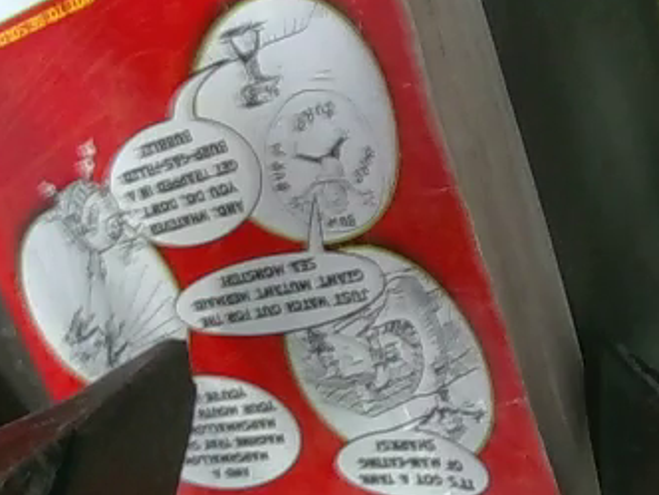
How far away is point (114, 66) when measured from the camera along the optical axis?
0.150 meters

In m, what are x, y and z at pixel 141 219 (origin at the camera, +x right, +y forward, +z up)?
(-0.037, 0.159, 0.006)

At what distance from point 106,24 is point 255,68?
0.032 meters

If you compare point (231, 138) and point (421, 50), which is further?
point (231, 138)

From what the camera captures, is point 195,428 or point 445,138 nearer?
point 445,138

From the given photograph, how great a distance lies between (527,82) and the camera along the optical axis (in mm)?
134

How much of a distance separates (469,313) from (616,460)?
0.111 feet

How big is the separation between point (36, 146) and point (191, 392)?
62 millimetres

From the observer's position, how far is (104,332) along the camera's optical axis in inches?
6.98

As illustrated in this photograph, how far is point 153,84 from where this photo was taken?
0.146m

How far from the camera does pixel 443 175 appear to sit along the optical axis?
125 millimetres

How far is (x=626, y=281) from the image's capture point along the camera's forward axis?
0.138m

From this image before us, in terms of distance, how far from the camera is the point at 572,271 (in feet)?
0.466

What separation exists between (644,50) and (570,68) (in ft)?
0.041

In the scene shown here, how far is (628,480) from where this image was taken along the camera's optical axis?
0.115 m

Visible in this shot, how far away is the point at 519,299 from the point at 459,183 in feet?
0.074

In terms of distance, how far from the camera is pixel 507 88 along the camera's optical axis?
13.6 cm

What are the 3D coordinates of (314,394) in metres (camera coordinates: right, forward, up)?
(-0.003, 0.153, -0.029)

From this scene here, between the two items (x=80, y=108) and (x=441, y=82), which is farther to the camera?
(x=80, y=108)

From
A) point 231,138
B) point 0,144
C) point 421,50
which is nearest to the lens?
point 421,50

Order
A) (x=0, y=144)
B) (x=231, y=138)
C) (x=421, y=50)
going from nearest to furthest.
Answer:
(x=421, y=50), (x=231, y=138), (x=0, y=144)

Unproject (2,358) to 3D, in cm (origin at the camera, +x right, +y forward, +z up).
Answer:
(-9.1, 22.7, -3.1)

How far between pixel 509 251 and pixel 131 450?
67mm
